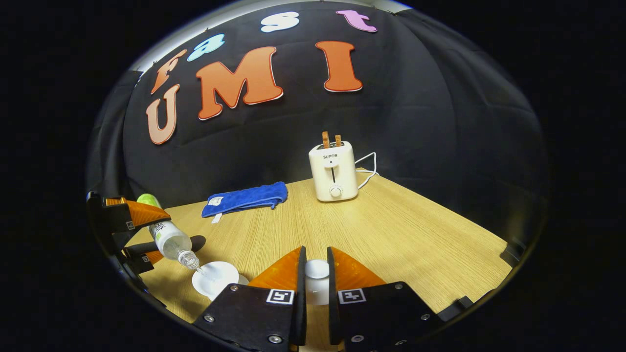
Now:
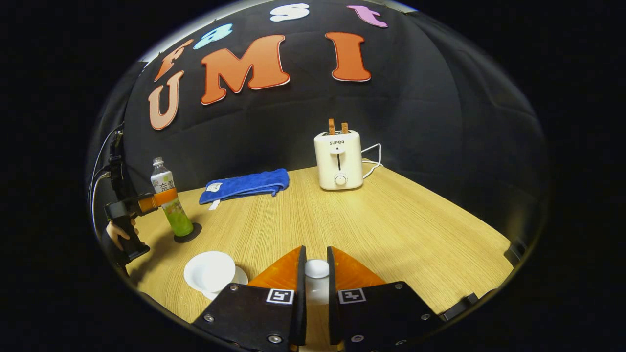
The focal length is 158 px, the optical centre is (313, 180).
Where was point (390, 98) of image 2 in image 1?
[382, 106]
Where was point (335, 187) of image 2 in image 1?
[331, 199]
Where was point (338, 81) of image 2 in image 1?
[330, 92]
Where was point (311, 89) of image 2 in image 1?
[305, 102]
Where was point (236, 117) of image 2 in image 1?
[234, 132]
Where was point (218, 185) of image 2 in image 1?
[219, 198]
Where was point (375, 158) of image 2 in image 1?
[371, 167]
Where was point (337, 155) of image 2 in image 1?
[331, 168]
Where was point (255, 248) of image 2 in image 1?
[256, 258]
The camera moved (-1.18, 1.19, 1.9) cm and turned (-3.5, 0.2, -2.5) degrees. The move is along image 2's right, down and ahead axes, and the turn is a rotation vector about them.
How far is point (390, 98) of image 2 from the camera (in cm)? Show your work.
In image 1: (382, 106)
Lens distortion: too large to triangulate
Depth by eye ≈ 53.5 cm
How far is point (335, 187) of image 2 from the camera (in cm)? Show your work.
In image 1: (331, 199)
Lens distortion: small
Without the rotation = (331, 199) rotated by (3.5, -0.2, 2.5) degrees = (330, 190)
Parallax in x = 330 − 335 = -5 px, too small to triangulate
Depth by eye ≈ 42.0 cm
